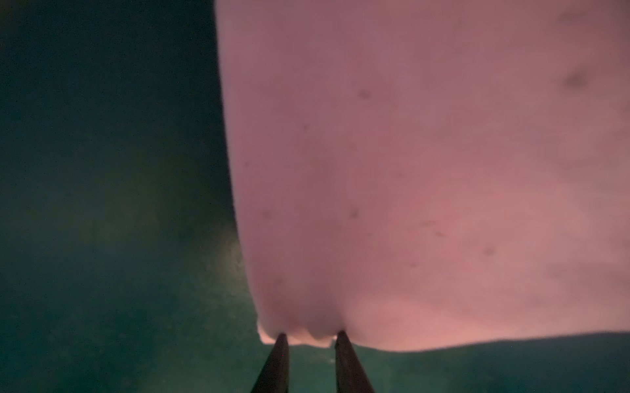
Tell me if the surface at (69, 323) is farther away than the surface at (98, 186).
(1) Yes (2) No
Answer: (1) Yes
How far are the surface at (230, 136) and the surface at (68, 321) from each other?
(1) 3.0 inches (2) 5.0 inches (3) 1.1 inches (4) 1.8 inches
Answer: (2) 5.0 inches
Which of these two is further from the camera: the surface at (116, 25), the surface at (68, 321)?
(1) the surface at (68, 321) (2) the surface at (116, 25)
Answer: (1) the surface at (68, 321)
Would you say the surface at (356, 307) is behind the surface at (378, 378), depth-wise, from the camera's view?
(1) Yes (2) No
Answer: (2) No
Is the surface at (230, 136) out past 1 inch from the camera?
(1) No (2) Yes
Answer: (2) Yes
